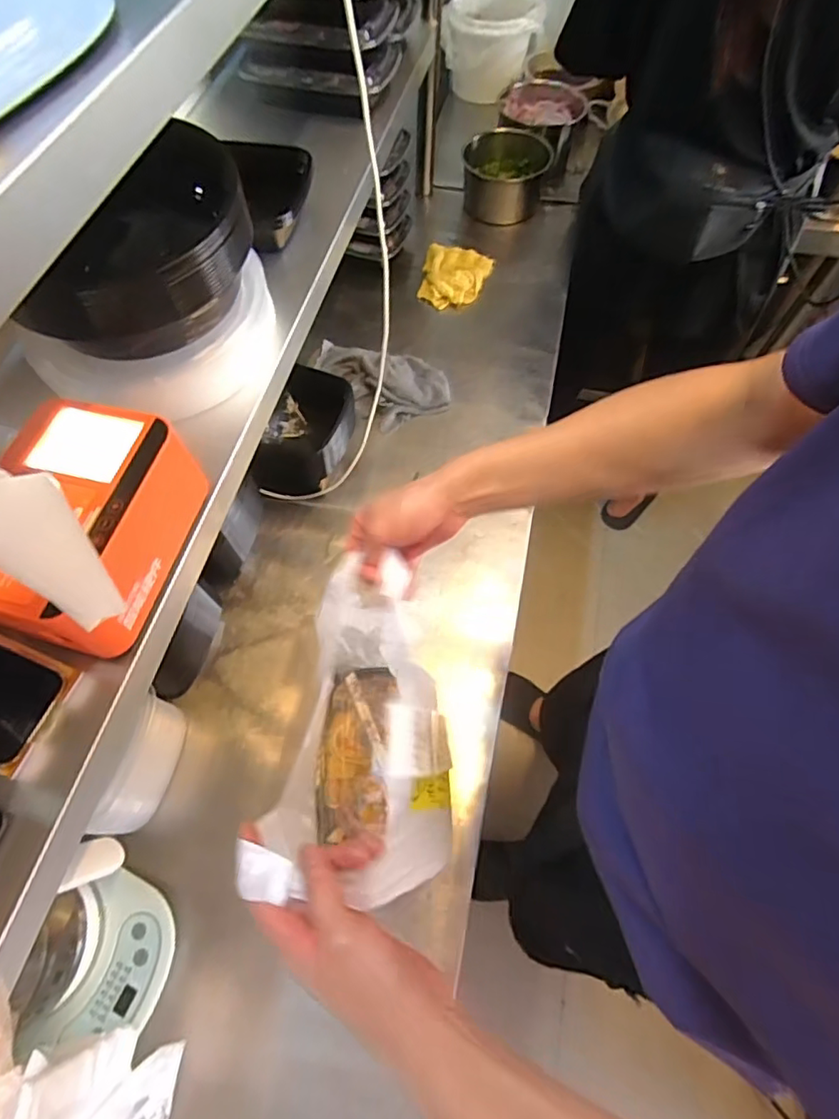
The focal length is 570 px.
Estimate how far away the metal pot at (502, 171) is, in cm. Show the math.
Edge pixels: (503, 127), (503, 228)
Physical size ~ 18.3 cm
Apparent size = 228 - 127 = 101 px
Depth = focal length * physical size / apparent size = 570 * 18.3 / 101 = 103.3 cm
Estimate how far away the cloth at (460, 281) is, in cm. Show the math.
Edge pixels: (423, 262), (489, 277)
Physical size ~ 11.9 cm
Apparent size = sqrt((489 - 423)**2 + (277 - 262)**2) = 68 px
Depth = focal length * physical size / apparent size = 570 * 11.9 / 68 = 99.8 cm
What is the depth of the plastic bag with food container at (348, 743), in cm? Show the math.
Edge pixels: (355, 556), (355, 908)
Physical size ~ 32.2 cm
Apparent size = 908 - 556 = 352 px
Depth = focal length * physical size / apparent size = 570 * 32.2 / 352 = 52.1 cm
